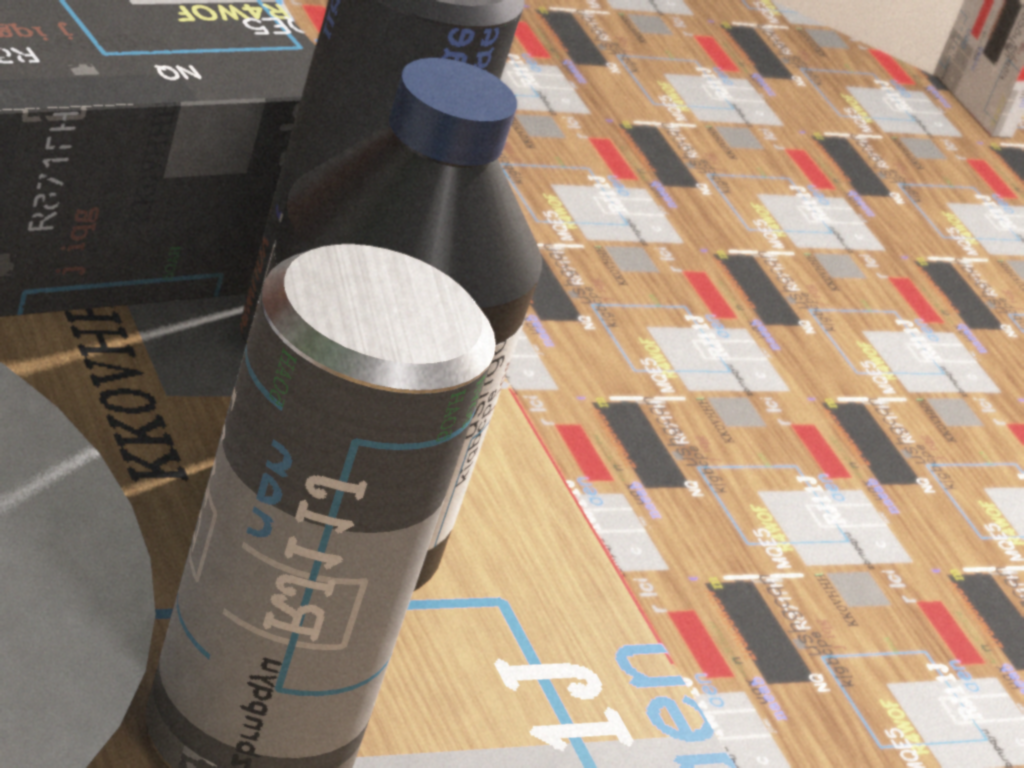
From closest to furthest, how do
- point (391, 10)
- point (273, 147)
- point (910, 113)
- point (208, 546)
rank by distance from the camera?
1. point (208, 546)
2. point (391, 10)
3. point (273, 147)
4. point (910, 113)

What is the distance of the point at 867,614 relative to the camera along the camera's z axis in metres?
2.272

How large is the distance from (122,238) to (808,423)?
179.0 cm

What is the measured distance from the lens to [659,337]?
2.556m

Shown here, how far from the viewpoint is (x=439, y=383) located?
55.3cm

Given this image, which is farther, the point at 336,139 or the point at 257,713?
the point at 336,139

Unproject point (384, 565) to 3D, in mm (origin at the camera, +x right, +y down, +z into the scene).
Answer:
(-29, 41, 580)

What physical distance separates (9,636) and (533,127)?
88.40 inches

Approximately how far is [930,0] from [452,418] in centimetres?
276.7

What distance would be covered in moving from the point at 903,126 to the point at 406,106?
8.346ft

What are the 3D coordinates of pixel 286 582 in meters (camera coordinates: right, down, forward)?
(-0.050, 0.044, 0.578)

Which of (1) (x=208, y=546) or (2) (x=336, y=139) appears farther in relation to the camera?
(2) (x=336, y=139)

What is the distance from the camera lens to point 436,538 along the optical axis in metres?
0.698

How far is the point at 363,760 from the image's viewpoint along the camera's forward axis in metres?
0.646

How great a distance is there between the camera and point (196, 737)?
0.608 m

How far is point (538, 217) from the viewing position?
268.3 centimetres

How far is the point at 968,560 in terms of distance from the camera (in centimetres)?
238.8
